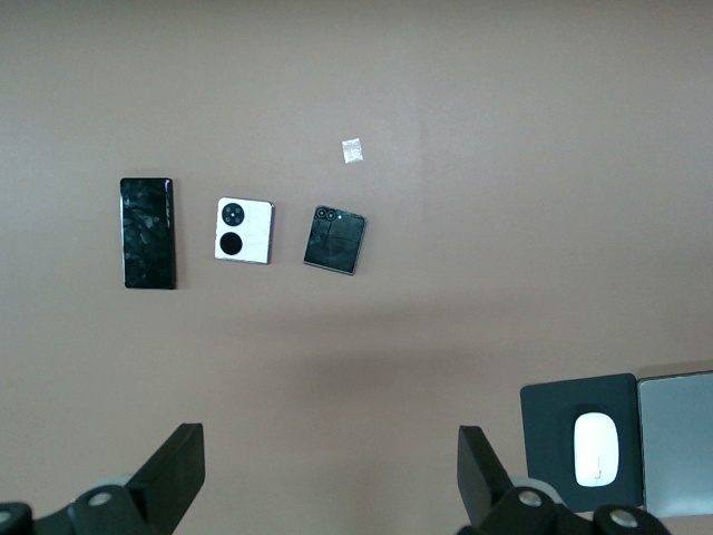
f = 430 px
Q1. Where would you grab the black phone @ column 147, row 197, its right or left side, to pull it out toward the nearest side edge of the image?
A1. left

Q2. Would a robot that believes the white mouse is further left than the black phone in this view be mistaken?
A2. yes

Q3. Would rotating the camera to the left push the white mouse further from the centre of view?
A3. yes

